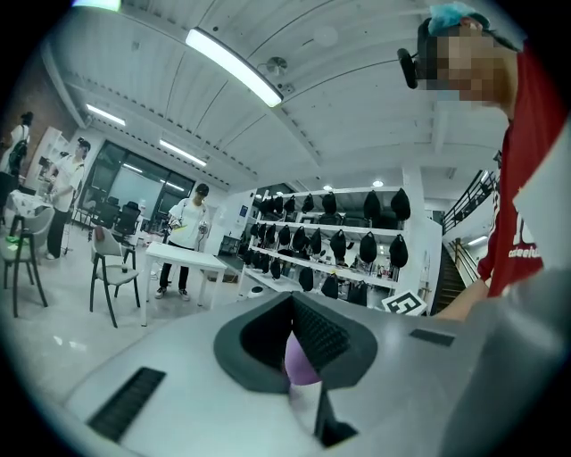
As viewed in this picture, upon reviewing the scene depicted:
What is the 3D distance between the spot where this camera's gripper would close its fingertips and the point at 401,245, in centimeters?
113.4

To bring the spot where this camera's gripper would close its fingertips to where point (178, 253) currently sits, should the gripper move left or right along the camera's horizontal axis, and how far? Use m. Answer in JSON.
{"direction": "left", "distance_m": 1.182}

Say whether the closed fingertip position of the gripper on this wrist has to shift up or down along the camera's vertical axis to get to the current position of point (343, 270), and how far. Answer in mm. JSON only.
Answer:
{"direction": "down", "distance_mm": 351}

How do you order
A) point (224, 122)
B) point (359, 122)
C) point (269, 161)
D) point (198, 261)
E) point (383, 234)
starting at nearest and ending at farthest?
point (383, 234) < point (198, 261) < point (359, 122) < point (224, 122) < point (269, 161)

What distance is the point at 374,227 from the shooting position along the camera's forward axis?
4.035 feet

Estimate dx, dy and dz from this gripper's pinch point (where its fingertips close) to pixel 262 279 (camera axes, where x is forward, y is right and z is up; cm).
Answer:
(160.1, -35.1, -65.5)

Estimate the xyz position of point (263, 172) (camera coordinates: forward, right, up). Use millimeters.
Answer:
(3440, -666, 1455)

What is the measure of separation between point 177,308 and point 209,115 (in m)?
3.009

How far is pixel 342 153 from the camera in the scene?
6.997 feet

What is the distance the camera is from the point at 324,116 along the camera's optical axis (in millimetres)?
1512

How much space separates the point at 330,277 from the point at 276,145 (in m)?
2.392

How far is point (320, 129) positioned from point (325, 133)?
9.3 cm

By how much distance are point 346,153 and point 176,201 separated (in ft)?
16.650

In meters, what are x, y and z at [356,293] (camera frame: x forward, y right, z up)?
(0.960, 0.549, -0.538)

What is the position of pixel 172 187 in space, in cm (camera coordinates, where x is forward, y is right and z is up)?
(359.2, -386.6, 130.3)

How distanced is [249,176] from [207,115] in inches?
72.37

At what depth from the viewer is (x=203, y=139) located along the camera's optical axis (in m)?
2.392

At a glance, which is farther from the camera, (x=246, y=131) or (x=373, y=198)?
(x=246, y=131)

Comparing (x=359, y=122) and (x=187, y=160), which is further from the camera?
(x=187, y=160)

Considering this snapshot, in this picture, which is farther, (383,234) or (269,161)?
(269,161)

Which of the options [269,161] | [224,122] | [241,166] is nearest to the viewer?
[224,122]

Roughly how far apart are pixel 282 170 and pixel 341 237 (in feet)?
8.057

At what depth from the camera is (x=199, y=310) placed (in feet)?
4.772

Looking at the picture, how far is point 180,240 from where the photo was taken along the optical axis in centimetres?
152.1

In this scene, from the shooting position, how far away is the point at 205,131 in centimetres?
214.2

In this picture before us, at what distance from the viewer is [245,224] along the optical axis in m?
5.038

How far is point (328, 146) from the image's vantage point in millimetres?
2057
